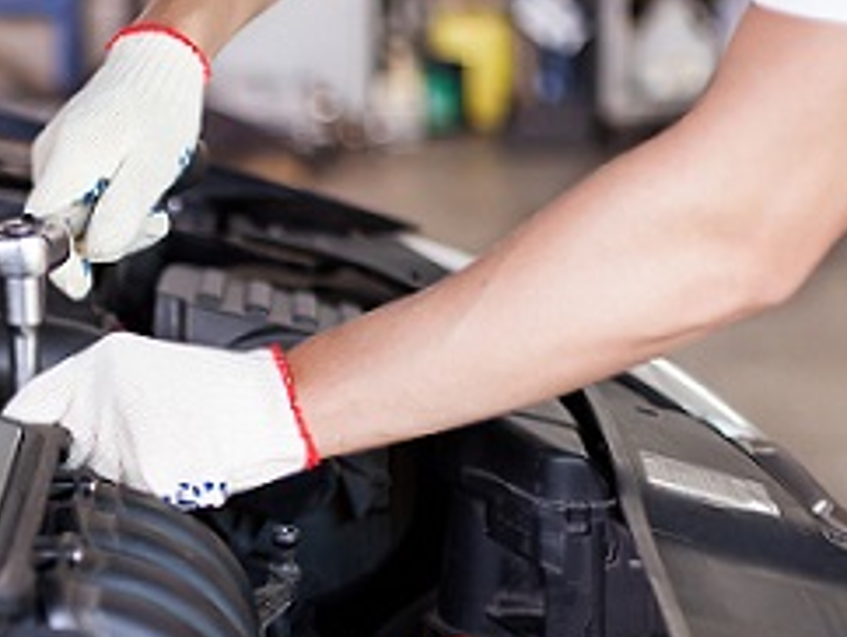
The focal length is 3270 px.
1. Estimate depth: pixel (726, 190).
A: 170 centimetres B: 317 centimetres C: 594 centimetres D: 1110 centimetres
A
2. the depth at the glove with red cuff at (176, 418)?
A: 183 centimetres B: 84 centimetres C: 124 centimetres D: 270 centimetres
A
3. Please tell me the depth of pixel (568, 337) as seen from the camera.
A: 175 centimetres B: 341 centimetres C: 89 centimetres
A
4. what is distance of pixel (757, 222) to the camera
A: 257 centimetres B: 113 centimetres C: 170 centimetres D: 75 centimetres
C
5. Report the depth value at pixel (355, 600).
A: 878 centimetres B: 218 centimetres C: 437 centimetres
B
